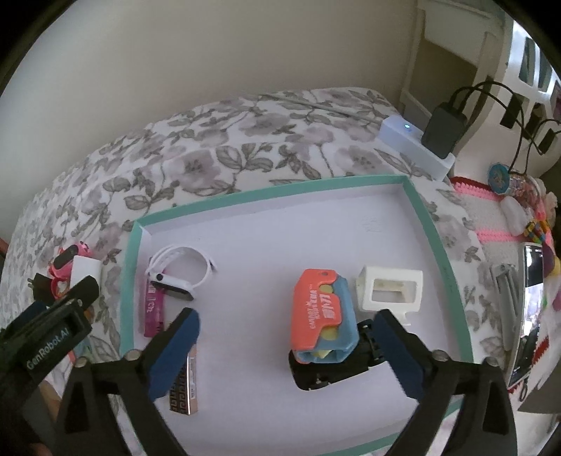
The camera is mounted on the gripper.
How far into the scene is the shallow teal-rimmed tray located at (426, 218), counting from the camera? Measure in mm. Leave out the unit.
178
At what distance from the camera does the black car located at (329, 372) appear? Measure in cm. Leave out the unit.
12.9
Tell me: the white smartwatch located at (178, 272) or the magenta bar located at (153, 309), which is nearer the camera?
magenta bar
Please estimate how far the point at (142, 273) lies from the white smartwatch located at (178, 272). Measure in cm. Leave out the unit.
4.5
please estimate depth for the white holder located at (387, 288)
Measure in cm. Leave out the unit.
16.6
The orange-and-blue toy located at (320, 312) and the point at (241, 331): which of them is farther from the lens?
point at (241, 331)
